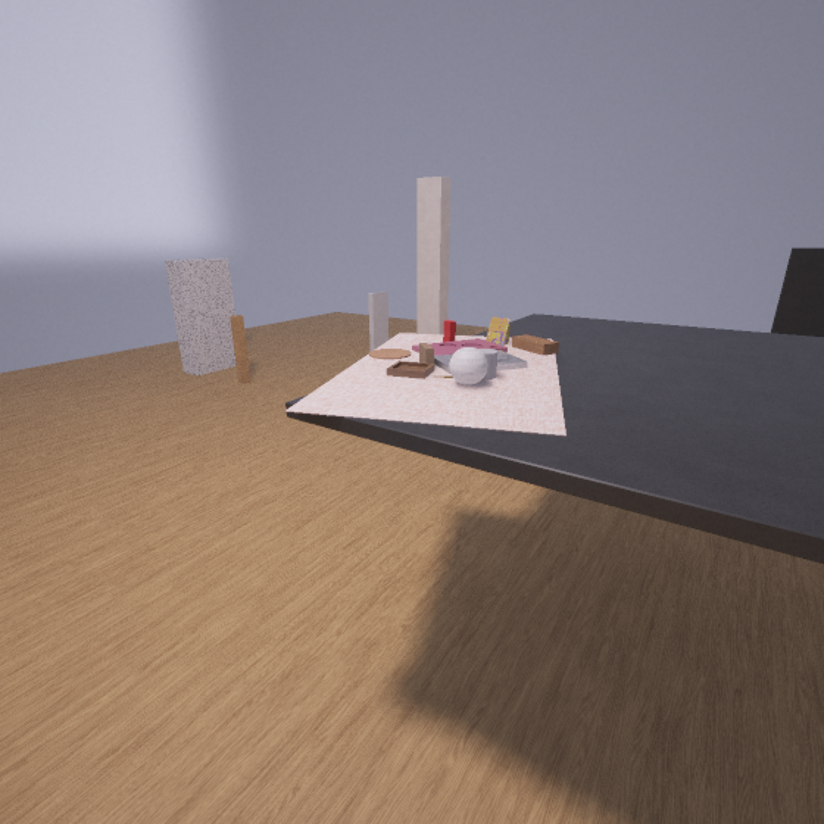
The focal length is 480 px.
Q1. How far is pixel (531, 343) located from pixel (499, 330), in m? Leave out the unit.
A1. 0.122

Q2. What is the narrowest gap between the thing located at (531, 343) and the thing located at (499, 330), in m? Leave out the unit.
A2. 0.025

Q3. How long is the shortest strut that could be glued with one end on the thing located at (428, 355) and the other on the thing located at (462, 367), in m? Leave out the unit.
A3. 0.097

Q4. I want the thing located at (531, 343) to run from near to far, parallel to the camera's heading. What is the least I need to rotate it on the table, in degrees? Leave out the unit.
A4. 29

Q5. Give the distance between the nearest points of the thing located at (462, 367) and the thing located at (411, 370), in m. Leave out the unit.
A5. 0.056

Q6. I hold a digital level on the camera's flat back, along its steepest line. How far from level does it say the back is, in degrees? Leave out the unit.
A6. 70

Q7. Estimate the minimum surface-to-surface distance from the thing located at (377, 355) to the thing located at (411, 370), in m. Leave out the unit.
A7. 0.074

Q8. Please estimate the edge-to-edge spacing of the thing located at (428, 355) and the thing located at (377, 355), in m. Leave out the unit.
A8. 0.051

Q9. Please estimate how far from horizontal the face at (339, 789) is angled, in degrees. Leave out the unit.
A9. 0

